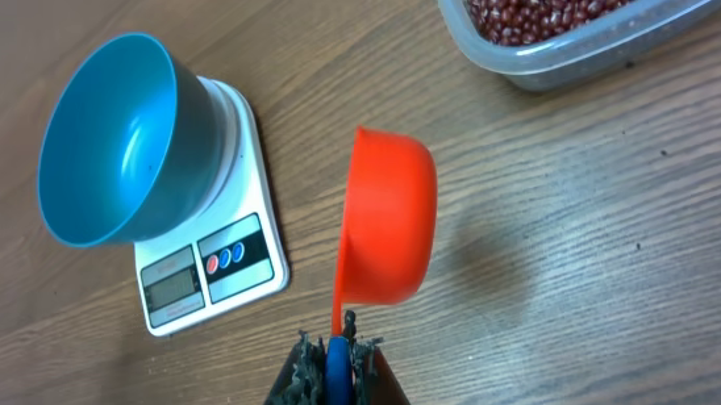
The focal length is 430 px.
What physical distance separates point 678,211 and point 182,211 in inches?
12.31

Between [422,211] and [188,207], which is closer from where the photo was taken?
[422,211]

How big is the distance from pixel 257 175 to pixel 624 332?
0.877ft

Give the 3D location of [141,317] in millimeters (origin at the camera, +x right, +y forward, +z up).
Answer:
(-209, 397, -110)

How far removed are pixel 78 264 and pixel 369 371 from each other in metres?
0.501

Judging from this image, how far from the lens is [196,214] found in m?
0.350

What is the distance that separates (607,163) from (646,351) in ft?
0.341

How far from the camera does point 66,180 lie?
1.165 feet

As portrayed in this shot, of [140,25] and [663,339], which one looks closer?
[663,339]

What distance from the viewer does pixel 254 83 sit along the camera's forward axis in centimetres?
40.0

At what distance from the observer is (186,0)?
48.6 cm

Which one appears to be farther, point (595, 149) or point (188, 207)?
point (188, 207)

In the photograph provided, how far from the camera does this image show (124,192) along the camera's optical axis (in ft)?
1.235

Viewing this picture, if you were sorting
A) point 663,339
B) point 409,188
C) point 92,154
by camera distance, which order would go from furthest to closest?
point 92,154
point 663,339
point 409,188

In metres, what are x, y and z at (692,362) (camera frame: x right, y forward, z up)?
(0.164, 0.211, -0.079)

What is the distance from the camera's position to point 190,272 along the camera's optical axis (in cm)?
35.4

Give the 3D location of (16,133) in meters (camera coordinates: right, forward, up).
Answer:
(-0.507, 0.612, 0.102)

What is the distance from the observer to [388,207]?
0.419 feet

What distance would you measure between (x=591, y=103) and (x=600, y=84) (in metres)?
0.012

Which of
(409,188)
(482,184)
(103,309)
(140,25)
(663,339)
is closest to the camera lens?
(409,188)

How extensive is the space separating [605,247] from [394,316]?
0.134m

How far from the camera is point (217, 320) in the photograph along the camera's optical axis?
1.161 feet

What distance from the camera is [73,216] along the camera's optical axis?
0.339 meters
